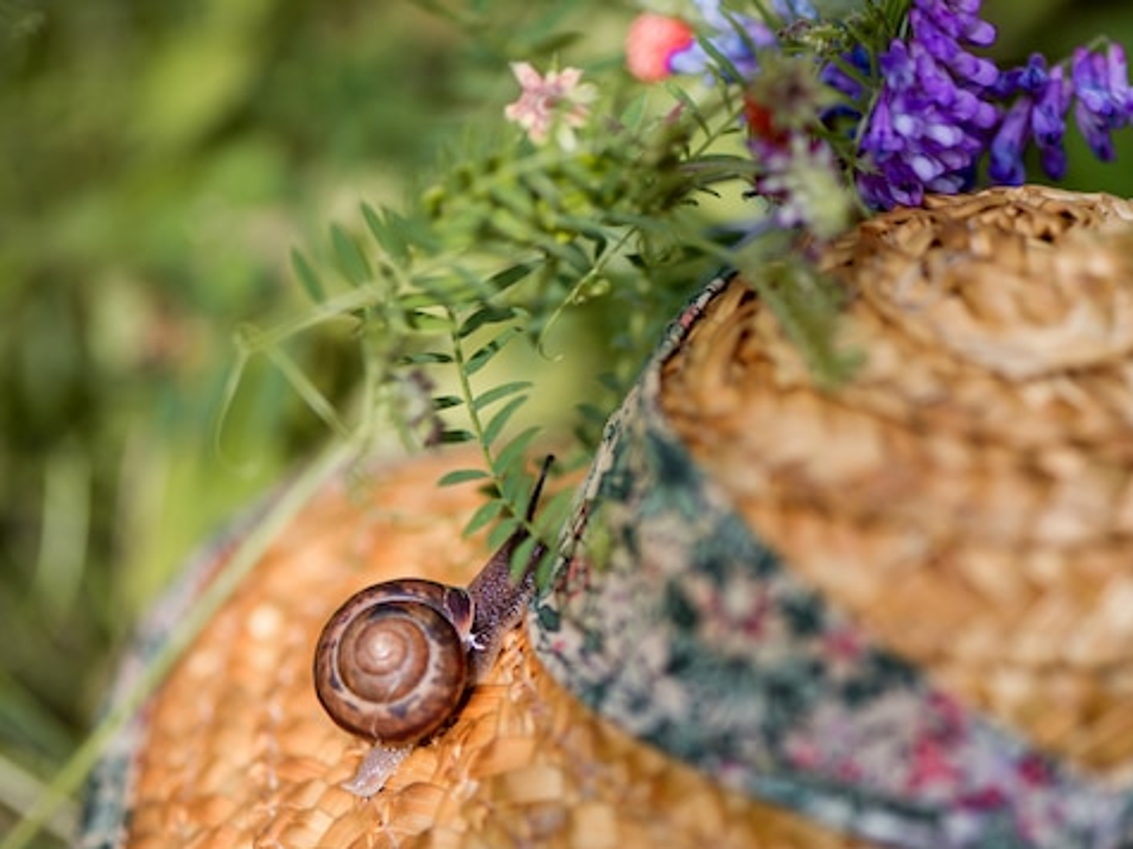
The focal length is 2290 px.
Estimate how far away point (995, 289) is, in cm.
27.6
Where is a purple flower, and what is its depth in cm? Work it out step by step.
Location: (1031, 122)
Edges: (1014, 184), (1043, 58)
Size in the image = sqrt((1043 - 1014)^2 + (184 - 58)^2) = 129 px
Real size: about 1.8 cm
Depth = focal length * real size / size in the image = 2290 * 1.8 / 129 = 32.0 cm
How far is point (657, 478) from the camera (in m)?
0.28
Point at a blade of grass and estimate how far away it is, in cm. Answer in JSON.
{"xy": [158, 668], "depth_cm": 35.3}
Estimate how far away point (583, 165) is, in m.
0.30
